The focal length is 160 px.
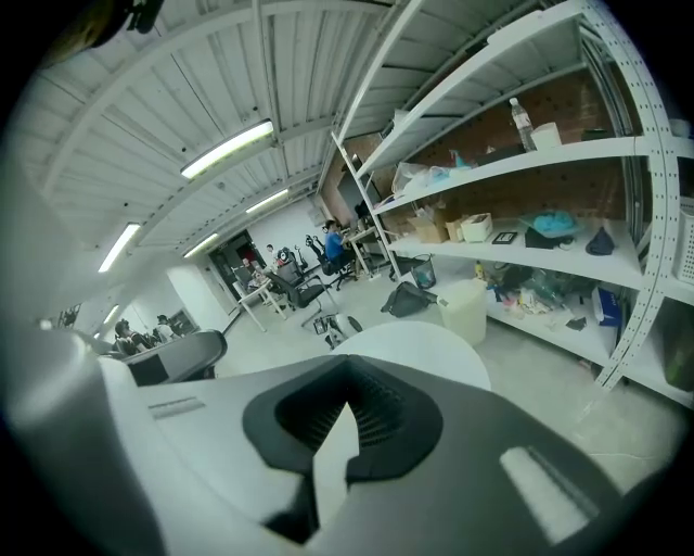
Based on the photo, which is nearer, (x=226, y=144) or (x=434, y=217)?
(x=434, y=217)

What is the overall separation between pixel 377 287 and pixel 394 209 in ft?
3.824

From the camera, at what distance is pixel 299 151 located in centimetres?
285.4

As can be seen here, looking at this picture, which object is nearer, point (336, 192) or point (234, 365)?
point (234, 365)

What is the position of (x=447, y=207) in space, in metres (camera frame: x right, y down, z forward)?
(0.694, -0.489, 1.031)

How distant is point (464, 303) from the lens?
766 millimetres

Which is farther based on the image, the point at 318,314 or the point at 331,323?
the point at 318,314

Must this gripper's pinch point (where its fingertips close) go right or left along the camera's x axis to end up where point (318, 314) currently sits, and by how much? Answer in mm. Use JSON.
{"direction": "left", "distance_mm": 479}

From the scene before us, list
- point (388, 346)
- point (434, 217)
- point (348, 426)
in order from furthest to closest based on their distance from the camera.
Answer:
point (434, 217) > point (388, 346) > point (348, 426)

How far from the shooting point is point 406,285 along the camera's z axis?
1.702 meters

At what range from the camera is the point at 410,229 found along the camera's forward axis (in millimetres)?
2187

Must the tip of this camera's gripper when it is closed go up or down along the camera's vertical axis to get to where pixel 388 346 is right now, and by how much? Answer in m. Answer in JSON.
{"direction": "down", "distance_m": 0.159}

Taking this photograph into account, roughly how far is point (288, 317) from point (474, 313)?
9.299ft

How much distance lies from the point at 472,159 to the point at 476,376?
4.867 feet

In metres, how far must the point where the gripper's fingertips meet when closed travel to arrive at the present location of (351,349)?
0.464

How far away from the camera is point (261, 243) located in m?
4.753

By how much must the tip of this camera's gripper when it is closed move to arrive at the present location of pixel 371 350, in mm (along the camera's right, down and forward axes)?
(73, 180, 383)

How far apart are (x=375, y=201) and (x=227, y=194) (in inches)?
128.96

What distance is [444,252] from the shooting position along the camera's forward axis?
1.036m

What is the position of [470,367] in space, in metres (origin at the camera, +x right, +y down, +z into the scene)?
(0.258, 0.197, 0.281)

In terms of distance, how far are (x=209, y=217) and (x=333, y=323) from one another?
13.965 ft

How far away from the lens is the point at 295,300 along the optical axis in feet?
6.243

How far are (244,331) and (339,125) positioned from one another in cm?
449.9

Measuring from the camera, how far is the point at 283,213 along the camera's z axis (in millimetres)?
4830

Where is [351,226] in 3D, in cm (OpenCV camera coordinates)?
(3.1, -96.2, 309.7)

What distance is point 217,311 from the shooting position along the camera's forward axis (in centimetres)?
403.8

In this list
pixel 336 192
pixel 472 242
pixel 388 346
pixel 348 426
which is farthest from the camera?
pixel 336 192
